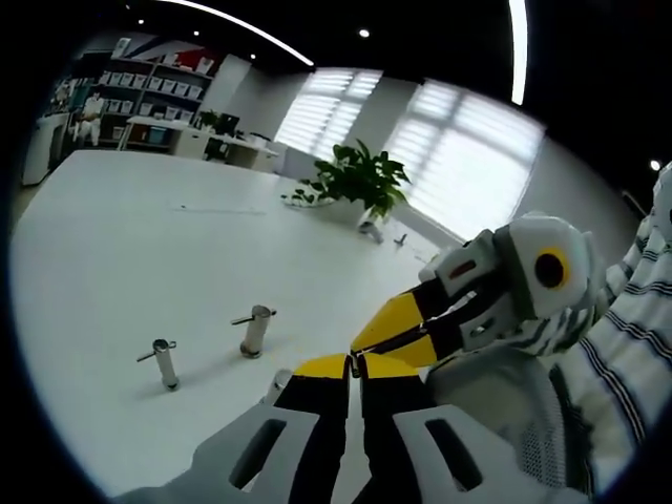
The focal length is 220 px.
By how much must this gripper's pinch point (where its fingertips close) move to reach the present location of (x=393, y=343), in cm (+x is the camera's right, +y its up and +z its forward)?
(2.2, 0.7, 0.9)

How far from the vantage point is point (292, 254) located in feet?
1.565

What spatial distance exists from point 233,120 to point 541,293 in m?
4.072

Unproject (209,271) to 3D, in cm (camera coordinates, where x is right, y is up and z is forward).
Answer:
(-21.5, -2.2, 29.0)

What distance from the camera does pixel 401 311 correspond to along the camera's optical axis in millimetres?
127

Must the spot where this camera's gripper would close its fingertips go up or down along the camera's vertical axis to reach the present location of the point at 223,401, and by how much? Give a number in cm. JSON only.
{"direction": "down", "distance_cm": 7.6}

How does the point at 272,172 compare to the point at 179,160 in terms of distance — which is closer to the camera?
the point at 179,160

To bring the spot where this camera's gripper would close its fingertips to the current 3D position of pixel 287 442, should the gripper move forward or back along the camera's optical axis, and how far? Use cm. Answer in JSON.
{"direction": "back", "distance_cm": 7.2}

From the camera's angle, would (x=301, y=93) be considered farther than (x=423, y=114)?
Yes

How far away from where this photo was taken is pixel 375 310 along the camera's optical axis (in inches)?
17.21

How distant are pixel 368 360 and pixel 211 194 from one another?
642 mm

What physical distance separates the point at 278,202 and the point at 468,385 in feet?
2.586

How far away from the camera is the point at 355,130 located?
2.777m

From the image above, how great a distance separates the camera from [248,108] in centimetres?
422.8

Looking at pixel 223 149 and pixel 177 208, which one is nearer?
pixel 177 208

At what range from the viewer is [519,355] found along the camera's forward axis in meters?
0.212

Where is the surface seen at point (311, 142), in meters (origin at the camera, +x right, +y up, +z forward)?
(-0.657, 1.904, 3.324)

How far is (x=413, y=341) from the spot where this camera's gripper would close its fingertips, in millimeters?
36

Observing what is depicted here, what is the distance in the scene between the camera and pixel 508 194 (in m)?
1.882

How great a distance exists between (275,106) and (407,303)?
5.232 metres

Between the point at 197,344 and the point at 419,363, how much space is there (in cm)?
21.8

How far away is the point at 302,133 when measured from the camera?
342.3cm

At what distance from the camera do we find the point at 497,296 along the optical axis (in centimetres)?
14.2

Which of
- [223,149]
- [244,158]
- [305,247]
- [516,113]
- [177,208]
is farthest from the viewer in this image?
[223,149]

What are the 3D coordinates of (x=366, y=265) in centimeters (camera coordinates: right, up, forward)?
(4.7, -2.4, 64.2)

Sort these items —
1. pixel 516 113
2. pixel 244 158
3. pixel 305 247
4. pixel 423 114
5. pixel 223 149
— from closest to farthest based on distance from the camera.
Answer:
1. pixel 305 247
2. pixel 516 113
3. pixel 423 114
4. pixel 244 158
5. pixel 223 149

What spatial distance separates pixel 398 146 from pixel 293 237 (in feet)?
8.101
